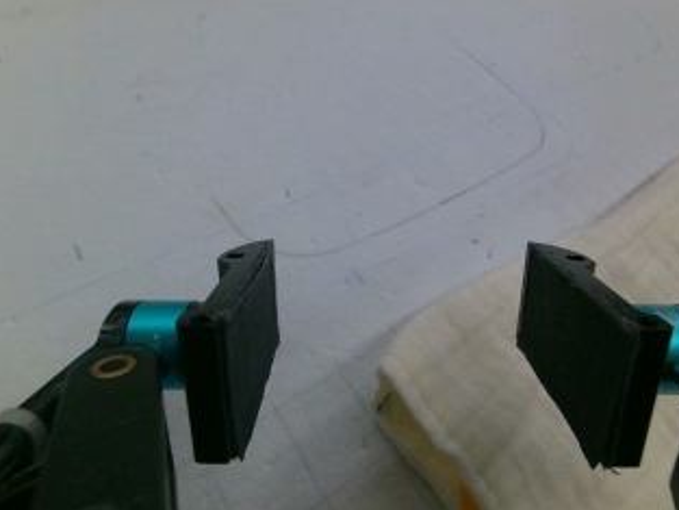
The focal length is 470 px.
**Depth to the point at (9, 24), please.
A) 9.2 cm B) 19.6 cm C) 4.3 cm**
B

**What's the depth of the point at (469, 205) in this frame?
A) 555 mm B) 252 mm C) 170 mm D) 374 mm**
C

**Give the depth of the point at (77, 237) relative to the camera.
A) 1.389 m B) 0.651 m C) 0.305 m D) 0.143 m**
D

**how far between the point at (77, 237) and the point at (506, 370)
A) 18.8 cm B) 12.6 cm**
B

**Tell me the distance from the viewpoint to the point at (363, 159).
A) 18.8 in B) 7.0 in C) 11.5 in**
B

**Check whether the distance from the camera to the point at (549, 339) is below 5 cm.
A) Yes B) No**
B

